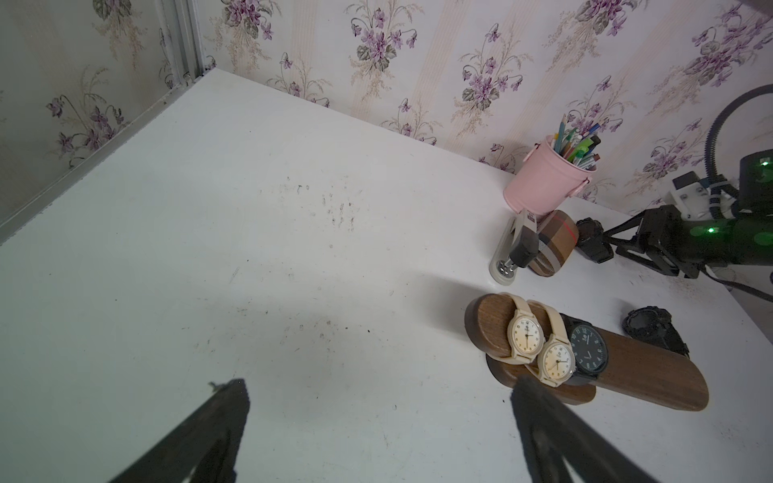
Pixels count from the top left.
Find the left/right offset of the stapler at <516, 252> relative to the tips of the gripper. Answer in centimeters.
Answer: 17.9 to the right
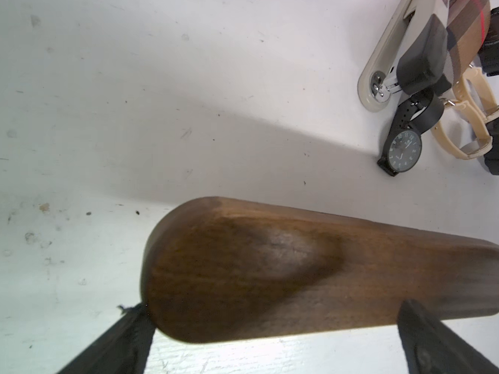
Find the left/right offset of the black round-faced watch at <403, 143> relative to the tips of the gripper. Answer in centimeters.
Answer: 12.0 to the right
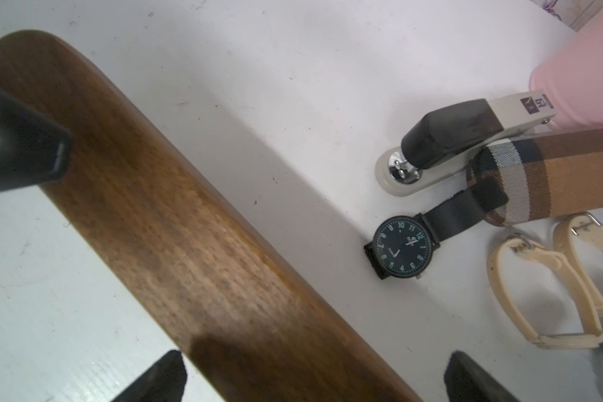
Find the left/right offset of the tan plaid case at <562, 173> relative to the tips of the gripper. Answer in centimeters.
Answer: 18.0 to the right
